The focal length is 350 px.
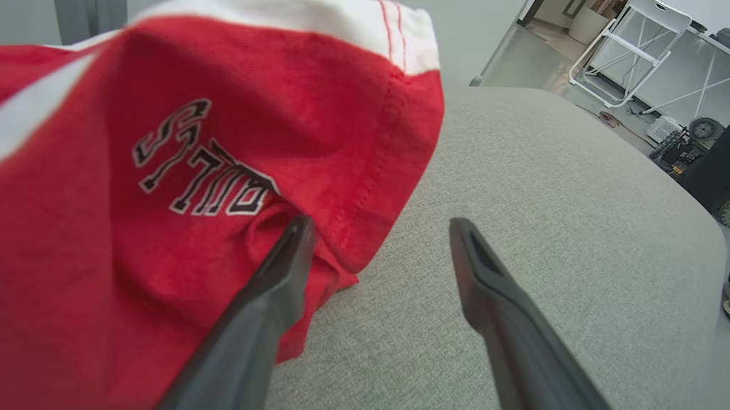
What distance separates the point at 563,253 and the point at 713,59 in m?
3.27

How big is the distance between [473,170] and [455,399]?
22.2cm

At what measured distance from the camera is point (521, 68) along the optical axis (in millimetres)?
2551

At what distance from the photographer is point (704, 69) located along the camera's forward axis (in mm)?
2401

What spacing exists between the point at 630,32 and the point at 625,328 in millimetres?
3320

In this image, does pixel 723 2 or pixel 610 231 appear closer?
pixel 610 231

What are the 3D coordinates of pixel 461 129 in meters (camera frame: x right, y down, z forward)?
(0.113, -0.088, 0.400)

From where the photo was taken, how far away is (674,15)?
2037 millimetres

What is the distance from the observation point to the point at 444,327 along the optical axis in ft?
0.69

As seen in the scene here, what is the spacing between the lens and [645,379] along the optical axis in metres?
0.24

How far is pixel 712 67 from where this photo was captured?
235.5cm

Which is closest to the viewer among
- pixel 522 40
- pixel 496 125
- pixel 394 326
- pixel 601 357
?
pixel 394 326

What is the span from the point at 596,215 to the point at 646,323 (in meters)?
0.13

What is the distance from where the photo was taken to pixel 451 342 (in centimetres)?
20.4

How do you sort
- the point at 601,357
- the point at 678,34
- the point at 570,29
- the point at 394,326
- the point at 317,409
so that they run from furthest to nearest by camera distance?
the point at 570,29, the point at 678,34, the point at 601,357, the point at 394,326, the point at 317,409

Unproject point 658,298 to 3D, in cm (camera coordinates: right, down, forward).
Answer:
(27.7, 8.9, 31.6)

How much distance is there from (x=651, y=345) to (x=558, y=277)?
93mm

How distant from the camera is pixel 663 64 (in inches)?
102.81

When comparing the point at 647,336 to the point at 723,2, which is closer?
the point at 647,336

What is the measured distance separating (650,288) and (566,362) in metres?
0.35

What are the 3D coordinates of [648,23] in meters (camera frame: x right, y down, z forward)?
(2.125, -1.361, 2.449)

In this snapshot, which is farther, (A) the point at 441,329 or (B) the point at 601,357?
(B) the point at 601,357

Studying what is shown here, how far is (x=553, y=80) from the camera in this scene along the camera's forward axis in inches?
104.01
